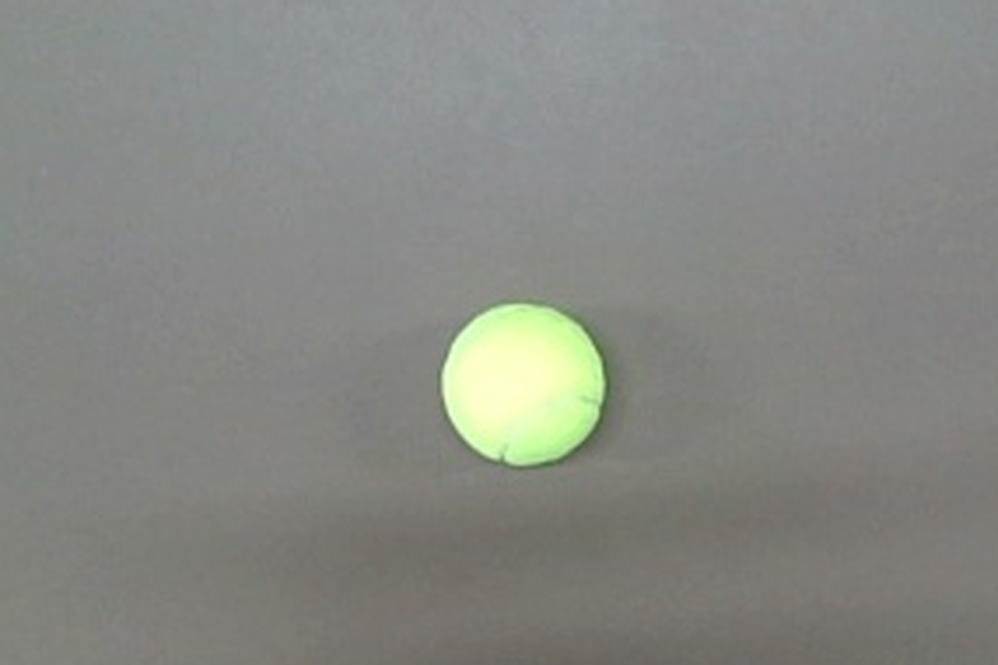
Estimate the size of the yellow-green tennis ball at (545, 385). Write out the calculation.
Physical span ~ 6.5 cm
Edge pixels: (442, 385), (604, 385)
Span in pixels = 604 - 442 = 162 px
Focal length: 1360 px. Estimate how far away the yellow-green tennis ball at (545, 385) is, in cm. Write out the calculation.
Depth = focal length * physical span / span in pixels = 1360 * 6.5 / 162 = 54.6 cm
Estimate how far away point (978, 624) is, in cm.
60.6
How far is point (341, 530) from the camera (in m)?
0.60
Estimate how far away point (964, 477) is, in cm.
59.6
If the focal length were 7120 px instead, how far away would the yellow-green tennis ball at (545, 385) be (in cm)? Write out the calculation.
Depth = focal length * physical span / span in pixels = 7120 * 6.5 / 162 = 285.7 cm
